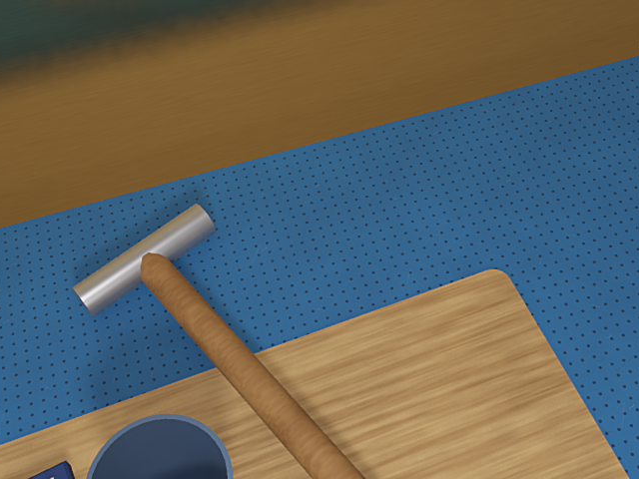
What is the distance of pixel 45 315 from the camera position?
61.1 centimetres

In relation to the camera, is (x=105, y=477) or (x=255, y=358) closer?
(x=105, y=477)

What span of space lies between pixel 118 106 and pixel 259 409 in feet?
1.076

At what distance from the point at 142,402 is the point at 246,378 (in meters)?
0.079

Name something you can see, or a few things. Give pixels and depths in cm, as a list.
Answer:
- hammer (214, 336): 56.0 cm

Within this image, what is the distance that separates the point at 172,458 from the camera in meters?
0.495

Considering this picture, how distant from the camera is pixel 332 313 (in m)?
0.594

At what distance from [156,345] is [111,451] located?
5.43 inches

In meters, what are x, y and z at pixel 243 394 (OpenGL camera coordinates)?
(-0.050, -0.102, -0.544)

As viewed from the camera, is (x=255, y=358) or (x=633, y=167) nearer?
(x=255, y=358)

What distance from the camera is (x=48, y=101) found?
0.701 metres

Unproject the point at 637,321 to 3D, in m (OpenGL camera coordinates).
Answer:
(0.219, -0.057, -0.573)

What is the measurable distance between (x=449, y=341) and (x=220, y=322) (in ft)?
0.521

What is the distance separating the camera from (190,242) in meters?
0.618

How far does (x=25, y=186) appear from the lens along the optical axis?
772 mm

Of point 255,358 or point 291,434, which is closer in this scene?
point 291,434

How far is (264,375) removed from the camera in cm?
54.3

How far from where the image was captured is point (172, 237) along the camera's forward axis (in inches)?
24.04
